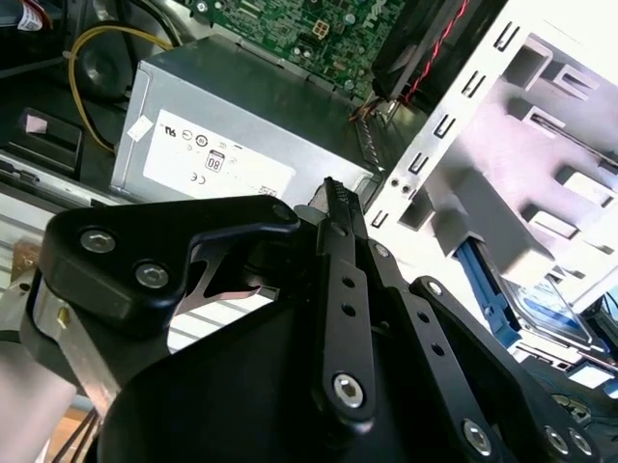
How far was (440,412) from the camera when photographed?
0.228ft

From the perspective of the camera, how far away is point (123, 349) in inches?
2.82

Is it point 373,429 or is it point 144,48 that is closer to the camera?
point 373,429

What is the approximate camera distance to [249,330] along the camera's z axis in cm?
7.9

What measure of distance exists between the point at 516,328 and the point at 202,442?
28.2 cm

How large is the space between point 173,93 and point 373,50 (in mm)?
182

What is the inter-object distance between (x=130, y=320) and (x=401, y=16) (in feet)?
0.82

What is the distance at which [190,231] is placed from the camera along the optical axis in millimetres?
92

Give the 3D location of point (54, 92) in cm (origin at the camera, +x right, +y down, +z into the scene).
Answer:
(-21.5, -11.6, 32.1)

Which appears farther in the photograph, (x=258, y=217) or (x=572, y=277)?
(x=572, y=277)

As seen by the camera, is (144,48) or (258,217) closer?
(258,217)

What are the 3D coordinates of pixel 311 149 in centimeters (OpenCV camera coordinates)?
(0.2, -4.3, 20.7)

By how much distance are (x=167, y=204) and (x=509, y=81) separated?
314mm

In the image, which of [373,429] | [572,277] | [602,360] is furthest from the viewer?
[572,277]

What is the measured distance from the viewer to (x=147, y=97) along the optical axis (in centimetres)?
19.6

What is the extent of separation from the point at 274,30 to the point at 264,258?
0.831 ft

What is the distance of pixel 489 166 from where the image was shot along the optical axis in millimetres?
367

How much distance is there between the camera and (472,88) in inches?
6.80

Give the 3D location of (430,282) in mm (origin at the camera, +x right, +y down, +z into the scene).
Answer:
(39, 17, 123)

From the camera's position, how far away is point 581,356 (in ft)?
0.95

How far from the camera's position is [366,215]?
0.698 feet

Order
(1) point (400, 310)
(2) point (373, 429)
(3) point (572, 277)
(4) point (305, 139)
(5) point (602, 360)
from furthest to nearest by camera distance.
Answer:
(3) point (572, 277) → (5) point (602, 360) → (4) point (305, 139) → (1) point (400, 310) → (2) point (373, 429)

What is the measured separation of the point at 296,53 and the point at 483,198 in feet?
0.66
